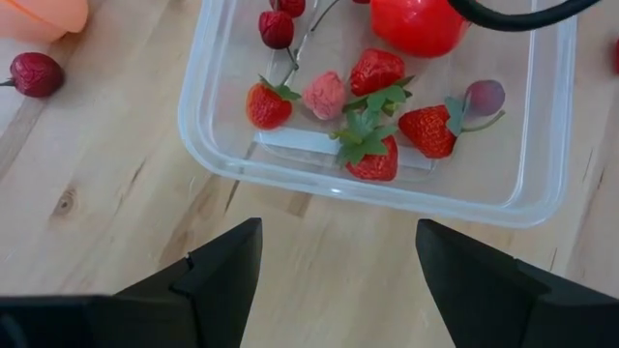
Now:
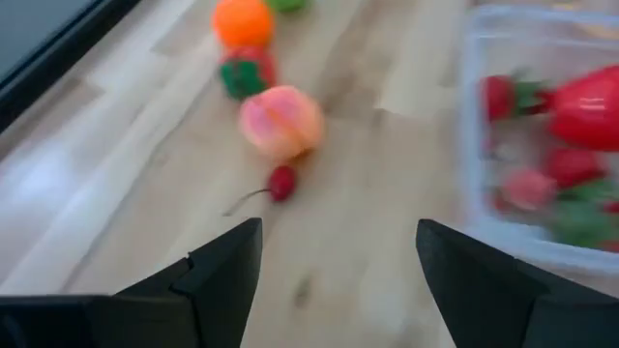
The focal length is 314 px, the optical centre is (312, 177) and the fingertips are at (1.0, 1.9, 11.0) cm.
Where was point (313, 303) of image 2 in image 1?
[77, 214]
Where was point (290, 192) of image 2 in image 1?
[57, 86]
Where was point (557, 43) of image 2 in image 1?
out of view
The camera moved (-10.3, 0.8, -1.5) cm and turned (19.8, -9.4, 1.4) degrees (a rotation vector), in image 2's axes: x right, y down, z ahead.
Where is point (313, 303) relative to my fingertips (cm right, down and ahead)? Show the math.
Same point in image 1: (77, 214)
Lens distortion: small
Without the rotation = (77, 214) rotated by (-19.8, 9.4, -1.4) degrees = (132, 329)
Shift in x = 132 - 313 = -181 px
Pixels from centre = 132 - 312 = -180 px
Depth = (focal length × move right - pixels from centre × move ahead) / shift = (314 × (-10.3) - (-180) × (-1.5)) / (-181) = (-3234.2 - 270) / (-181) = -3504.2 / (-181) = 19.4 cm
Right of the camera = (x - centre x) × depth / focal length = (313 - 312) × 19.4 / 314 = 0.1 cm
Down from the camera = (y - centre y) × depth / focal length = (303 - 177) × 19.4 / 314 = 7.8 cm
Offset = (right, down, depth) - fingertips = (0.1, 7.8, 19.4) - (1.0, 1.9, 11.0) = (-0.9, 5.9, 8.4) cm
If I closed now, would that point be between the fingertips? no
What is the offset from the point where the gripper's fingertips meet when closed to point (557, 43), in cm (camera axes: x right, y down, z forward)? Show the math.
Same point in image 1: out of view, so can't triangulate
Estimated depth ≈ 21.4 cm
Right of the camera ≈ 17.0 cm
Down from the camera ≈ -9.3 cm
Offset = (right, down, depth) - fingertips = (17.0, -9.3, 21.4) - (1.0, 1.9, 11.0) = (16.0, -11.2, 10.4) cm
If I closed now, would that point be between the fingertips? no
